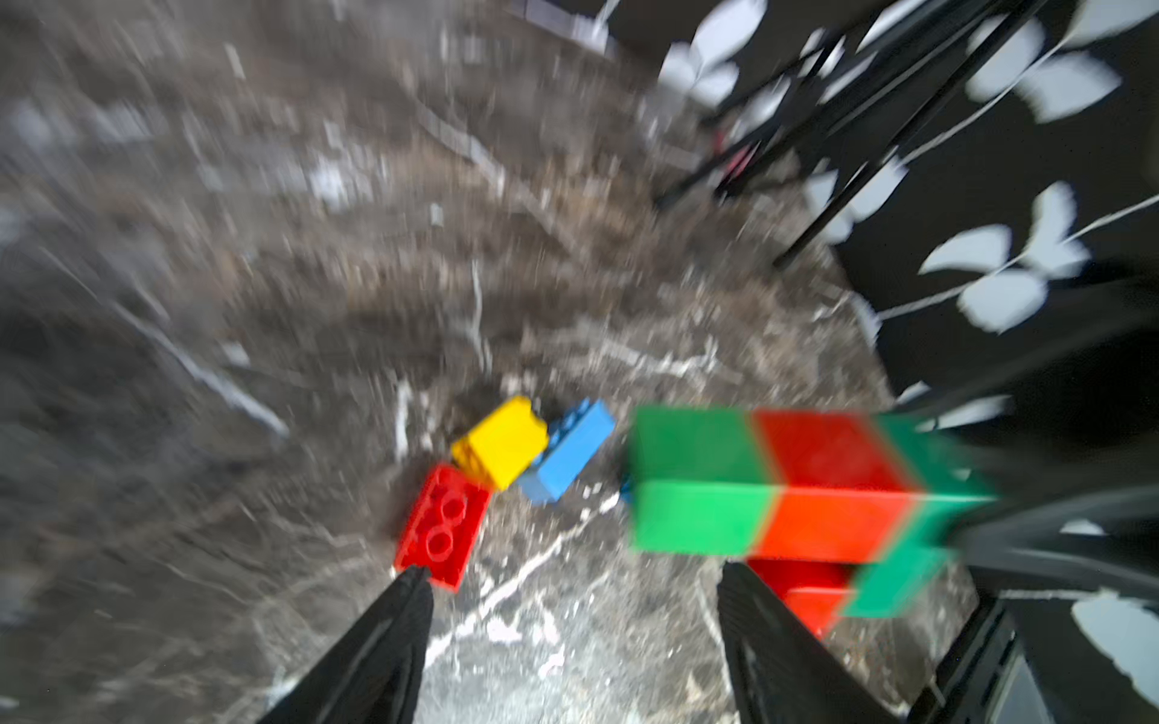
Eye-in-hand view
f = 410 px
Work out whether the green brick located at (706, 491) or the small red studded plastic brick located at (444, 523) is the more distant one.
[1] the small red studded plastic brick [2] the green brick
1
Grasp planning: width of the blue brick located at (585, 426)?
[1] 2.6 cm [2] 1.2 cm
1
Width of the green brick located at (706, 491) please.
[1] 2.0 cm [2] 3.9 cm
2
